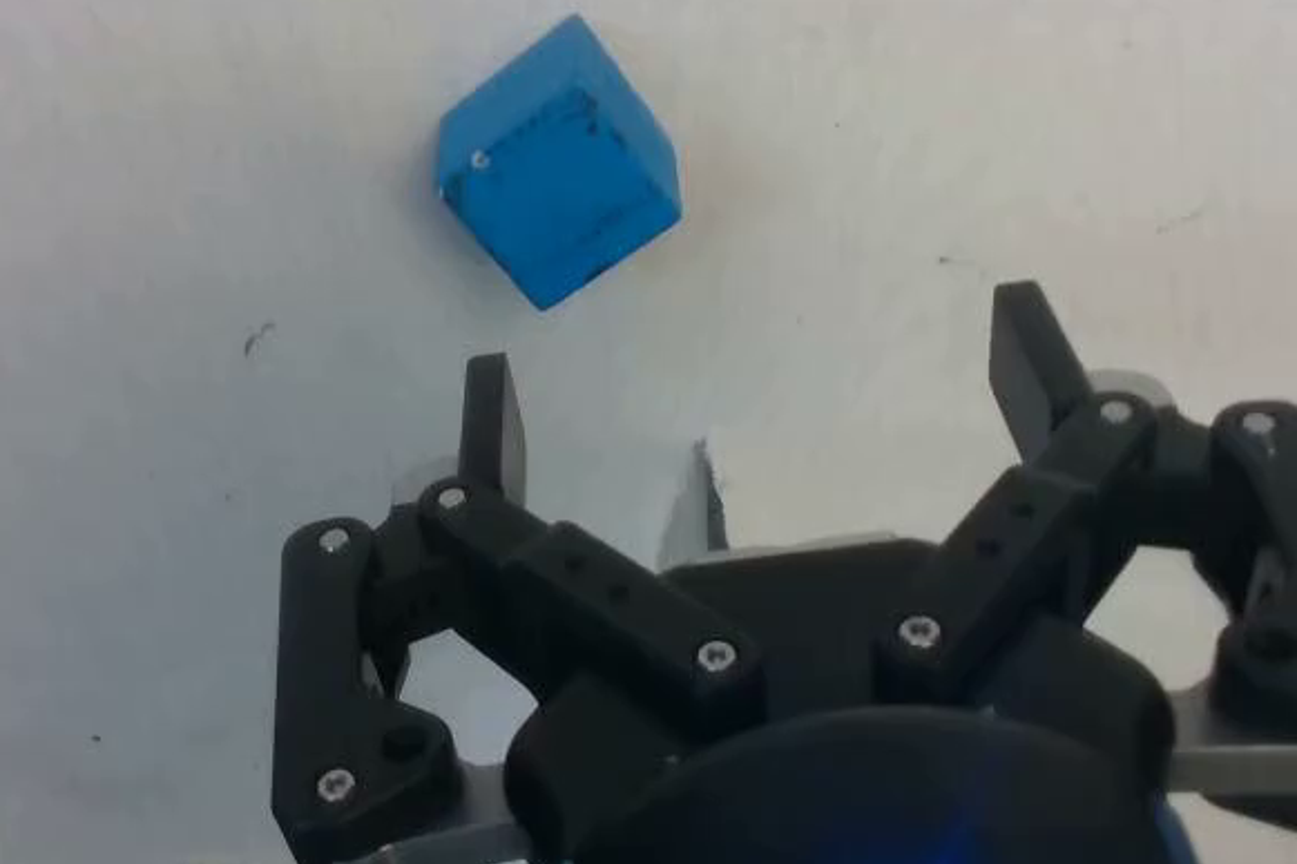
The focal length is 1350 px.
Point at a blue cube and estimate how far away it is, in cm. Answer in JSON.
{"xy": [556, 161], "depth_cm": 36.0}
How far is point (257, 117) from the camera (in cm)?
40.5
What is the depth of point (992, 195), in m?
0.425
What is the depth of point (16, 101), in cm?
40.1
